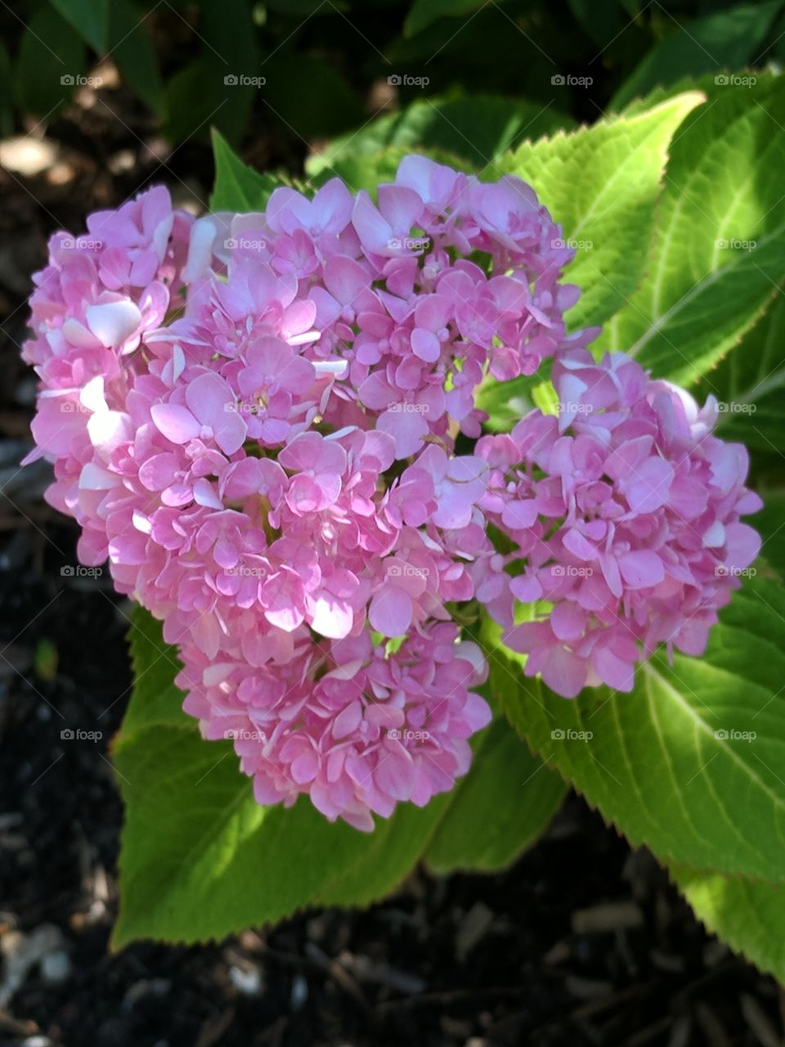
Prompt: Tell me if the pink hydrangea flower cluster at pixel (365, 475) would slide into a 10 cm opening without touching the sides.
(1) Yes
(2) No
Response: (2) No

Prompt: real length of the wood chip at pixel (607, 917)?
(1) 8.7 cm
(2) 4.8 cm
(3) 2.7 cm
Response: (3) 2.7 cm

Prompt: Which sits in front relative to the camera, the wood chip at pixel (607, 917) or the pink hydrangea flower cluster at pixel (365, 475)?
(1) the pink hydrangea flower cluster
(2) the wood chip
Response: (1) the pink hydrangea flower cluster

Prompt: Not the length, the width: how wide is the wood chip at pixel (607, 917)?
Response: 1.0 cm

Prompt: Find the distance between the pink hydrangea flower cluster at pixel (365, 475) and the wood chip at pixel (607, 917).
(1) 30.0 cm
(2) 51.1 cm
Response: (1) 30.0 cm

